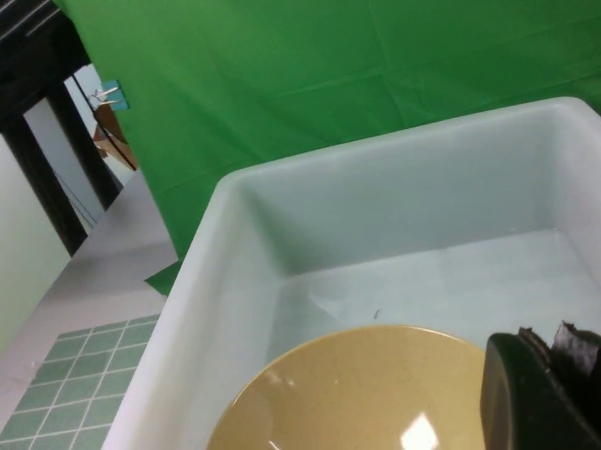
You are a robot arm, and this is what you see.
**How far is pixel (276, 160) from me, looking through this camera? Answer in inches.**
26.2 inches.

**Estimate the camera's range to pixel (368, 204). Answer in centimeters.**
64.3 centimeters.

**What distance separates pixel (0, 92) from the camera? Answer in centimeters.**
80.9 centimeters.

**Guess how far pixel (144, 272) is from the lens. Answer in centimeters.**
81.9 centimeters.

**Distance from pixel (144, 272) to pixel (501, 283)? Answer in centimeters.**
49.3 centimeters.

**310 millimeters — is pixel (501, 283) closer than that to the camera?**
No.

